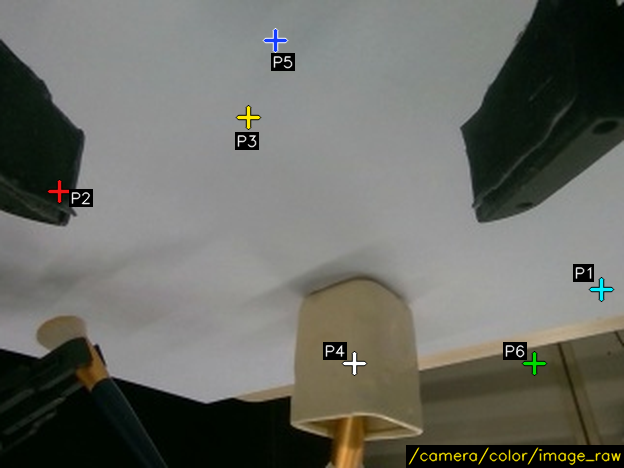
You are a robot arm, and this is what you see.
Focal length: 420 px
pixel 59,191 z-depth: 8.6 cm.
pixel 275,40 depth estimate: 18.5 cm.
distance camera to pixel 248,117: 22.0 cm.
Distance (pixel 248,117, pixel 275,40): 4.7 cm.
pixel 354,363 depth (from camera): 29.9 cm.
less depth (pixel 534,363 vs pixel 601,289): Pixel 601,289.
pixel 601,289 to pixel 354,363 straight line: 22.0 cm.
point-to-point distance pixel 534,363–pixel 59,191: 158.9 cm.
